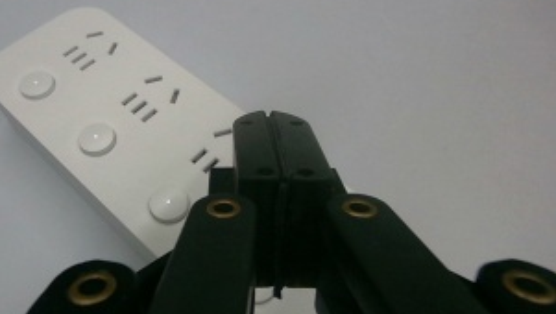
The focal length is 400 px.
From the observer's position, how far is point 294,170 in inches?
3.42

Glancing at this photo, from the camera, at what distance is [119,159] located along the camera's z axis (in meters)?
0.15

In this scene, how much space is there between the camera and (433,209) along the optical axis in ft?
0.62

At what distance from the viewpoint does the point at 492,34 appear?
25.6cm

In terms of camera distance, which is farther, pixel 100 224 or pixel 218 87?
pixel 218 87

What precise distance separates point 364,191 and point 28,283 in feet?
0.50

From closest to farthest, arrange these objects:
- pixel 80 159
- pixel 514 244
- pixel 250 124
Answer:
pixel 250 124, pixel 80 159, pixel 514 244

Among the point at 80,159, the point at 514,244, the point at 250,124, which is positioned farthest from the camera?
the point at 514,244

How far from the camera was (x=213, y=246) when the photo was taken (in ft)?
0.21

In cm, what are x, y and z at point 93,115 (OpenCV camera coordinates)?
(-7.7, -1.7, 16.1)

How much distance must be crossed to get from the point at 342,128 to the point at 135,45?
109mm

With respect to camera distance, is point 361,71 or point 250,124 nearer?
point 250,124

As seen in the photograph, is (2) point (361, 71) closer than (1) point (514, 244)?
No

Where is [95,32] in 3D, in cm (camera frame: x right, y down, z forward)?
(-8.8, -6.0, 18.6)

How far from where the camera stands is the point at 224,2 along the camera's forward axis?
25.4 centimetres

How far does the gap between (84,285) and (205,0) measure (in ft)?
0.75

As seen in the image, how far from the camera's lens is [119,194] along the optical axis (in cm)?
14.4

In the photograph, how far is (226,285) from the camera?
0.06m

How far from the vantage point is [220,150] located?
15.8 cm

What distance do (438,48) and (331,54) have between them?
0.209ft

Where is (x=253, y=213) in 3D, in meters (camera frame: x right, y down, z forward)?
(-0.005, 0.011, 0.075)

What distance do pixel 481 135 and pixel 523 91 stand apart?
4.4 cm

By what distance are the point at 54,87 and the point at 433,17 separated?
0.22 meters
